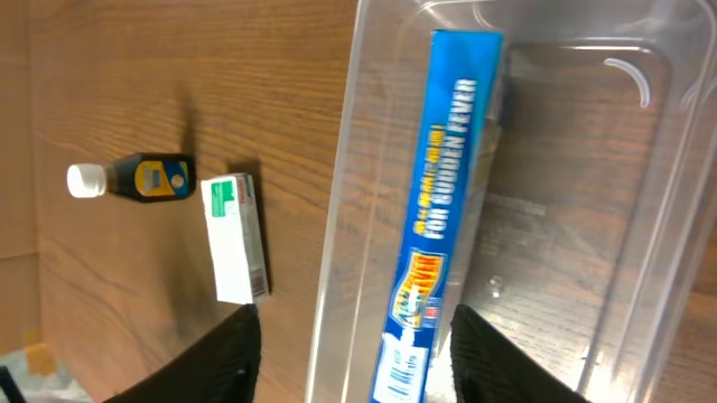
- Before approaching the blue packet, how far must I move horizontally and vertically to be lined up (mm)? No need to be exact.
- right: 40 millimeters and up: 66 millimeters
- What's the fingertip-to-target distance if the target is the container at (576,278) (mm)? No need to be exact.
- about 168 millimeters
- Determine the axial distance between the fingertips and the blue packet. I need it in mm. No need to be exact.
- about 73 millimeters
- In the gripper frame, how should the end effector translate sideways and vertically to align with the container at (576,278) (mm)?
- right: 126 millimeters and down: 55 millimeters
